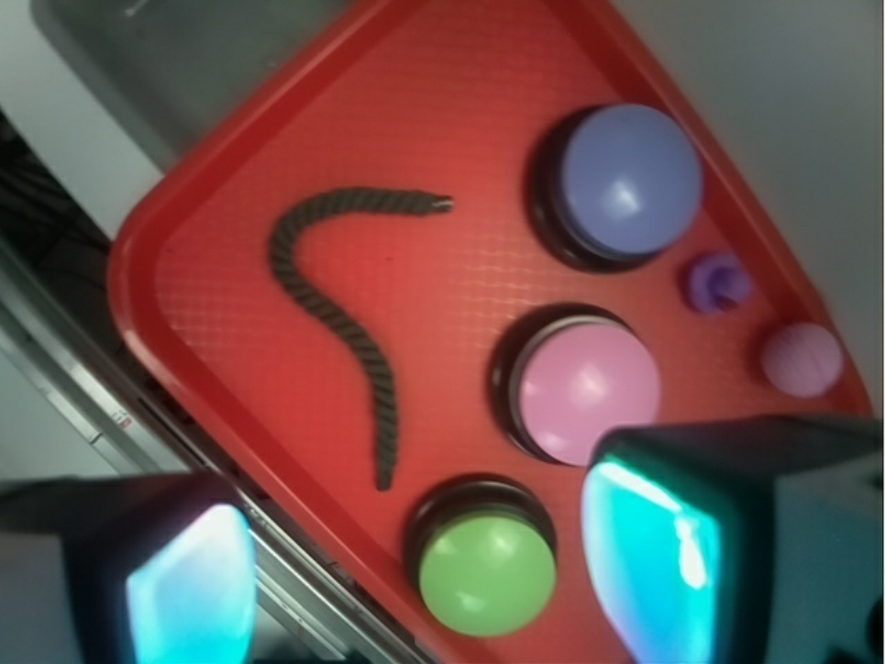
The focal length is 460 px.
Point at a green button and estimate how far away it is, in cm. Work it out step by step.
Location: (487, 577)
Endpoints: (419, 574), (555, 574)
Apparent size = 555 − 419 = 136 px
Physical size ≈ 6.9 cm
Distance = focal length × physical size / apparent size = 460 × 6.9 / 136 = 23.3 cm
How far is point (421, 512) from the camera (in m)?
0.244
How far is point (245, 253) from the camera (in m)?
0.231
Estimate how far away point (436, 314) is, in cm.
24.1
